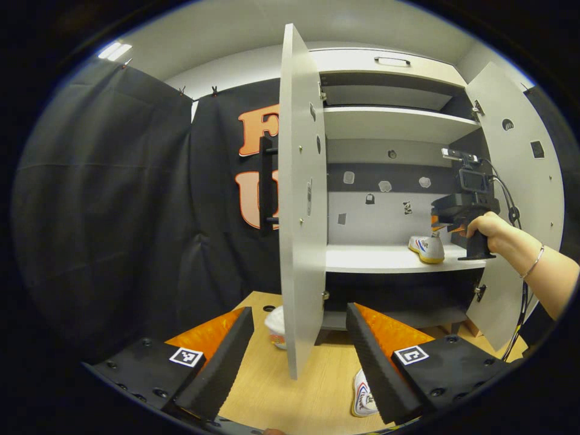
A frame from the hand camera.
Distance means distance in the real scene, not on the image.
Q: Distance of the spot at pixel (x=342, y=141) relative to the spot at pixel (x=170, y=216)? Round it. Don't use digits.
A: eighty-five centimetres
Q: hey which is further back, the spot at pixel (x=237, y=280) or the spot at pixel (x=170, y=216)
A: the spot at pixel (x=237, y=280)
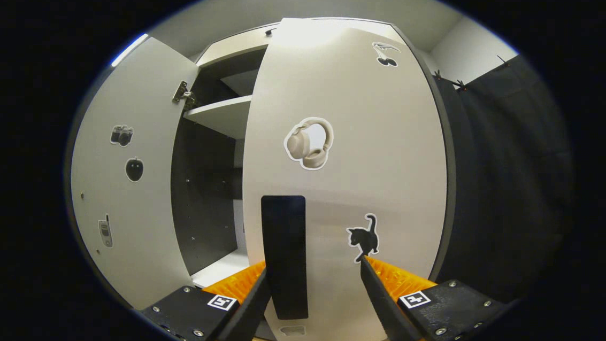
Q: Distance of the spot at pixel (x=290, y=119) relative to the spot at pixel (x=182, y=166)? Round it. Don't use digits.
A: thirty-six centimetres
Q: hey which is further back, the spot at pixel (x=182, y=166) or the spot at pixel (x=239, y=168)
A: the spot at pixel (x=239, y=168)
